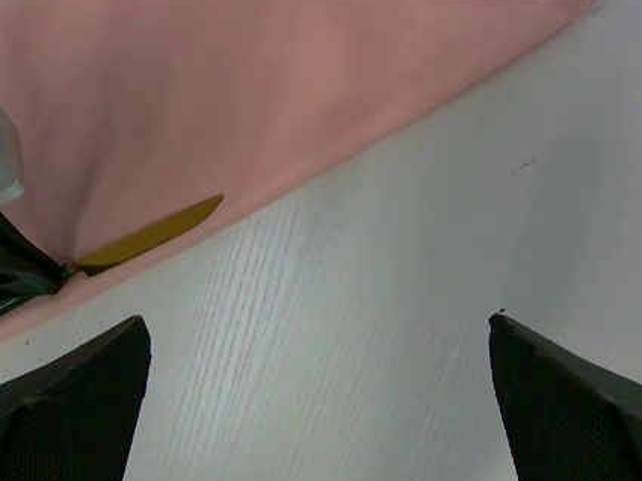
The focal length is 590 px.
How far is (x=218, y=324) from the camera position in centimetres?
37.5

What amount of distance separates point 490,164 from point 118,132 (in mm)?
242

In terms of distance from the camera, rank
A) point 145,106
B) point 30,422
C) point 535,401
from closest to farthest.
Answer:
point 30,422 < point 535,401 < point 145,106

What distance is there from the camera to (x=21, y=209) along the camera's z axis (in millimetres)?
416

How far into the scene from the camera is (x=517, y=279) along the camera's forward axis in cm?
33.0

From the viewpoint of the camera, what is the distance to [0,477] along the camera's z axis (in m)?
0.080

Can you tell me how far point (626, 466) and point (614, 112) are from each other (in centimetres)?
28.5

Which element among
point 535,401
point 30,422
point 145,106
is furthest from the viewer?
point 145,106

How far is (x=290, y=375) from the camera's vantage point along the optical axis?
14.27 inches

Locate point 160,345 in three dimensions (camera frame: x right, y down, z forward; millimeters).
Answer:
(-104, 68, 385)

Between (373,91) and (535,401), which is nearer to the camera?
(535,401)

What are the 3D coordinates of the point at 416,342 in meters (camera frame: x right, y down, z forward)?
(0.055, 0.059, 0.344)

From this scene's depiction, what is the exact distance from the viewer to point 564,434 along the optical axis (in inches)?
3.94

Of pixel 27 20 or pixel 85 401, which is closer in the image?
pixel 85 401

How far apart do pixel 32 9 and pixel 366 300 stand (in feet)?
1.028

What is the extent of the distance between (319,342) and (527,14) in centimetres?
22.5

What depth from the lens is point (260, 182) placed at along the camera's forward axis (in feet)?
1.213

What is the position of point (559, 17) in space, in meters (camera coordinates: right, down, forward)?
(0.133, -0.124, 0.327)

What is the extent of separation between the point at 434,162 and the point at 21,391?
11.11 inches

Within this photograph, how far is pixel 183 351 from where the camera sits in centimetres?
38.1

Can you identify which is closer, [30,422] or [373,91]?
[30,422]

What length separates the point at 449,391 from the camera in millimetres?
338

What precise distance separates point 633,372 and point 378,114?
0.660 feet
